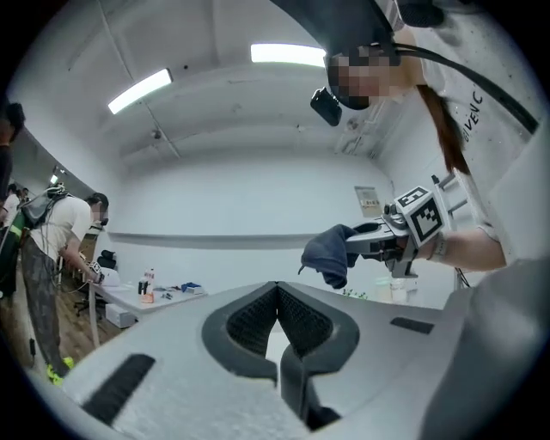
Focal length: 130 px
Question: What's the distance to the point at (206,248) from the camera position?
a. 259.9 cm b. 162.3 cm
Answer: b

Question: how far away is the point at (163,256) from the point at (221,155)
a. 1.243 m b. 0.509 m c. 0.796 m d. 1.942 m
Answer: d

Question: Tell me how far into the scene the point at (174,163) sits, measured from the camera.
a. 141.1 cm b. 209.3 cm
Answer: b

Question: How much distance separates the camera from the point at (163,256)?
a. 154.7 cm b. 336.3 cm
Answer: a

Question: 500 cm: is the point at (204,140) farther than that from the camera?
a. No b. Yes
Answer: a

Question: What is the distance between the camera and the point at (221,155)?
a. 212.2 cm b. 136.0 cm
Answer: a

